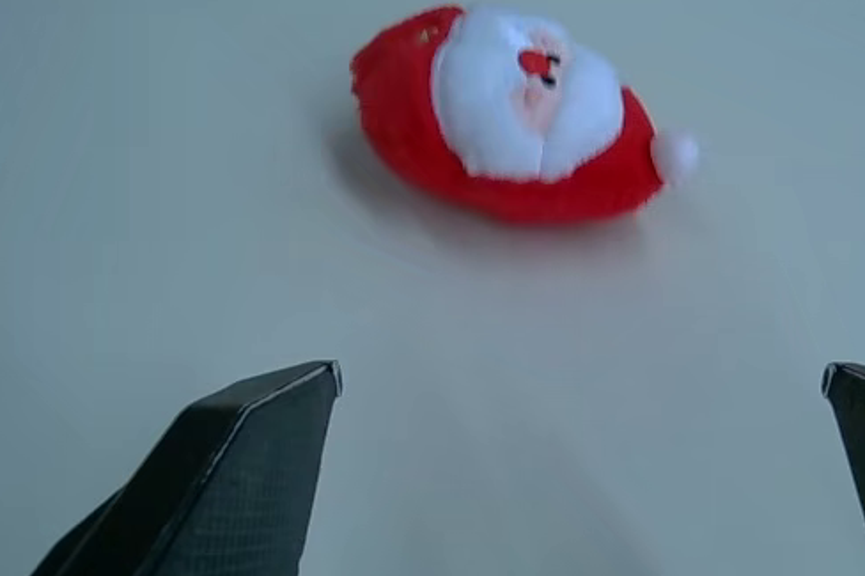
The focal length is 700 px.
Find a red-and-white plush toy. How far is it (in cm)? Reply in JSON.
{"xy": [502, 117], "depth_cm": 17.2}
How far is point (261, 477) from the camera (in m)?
0.074
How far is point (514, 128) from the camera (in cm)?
17.3
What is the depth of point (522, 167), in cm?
17.5
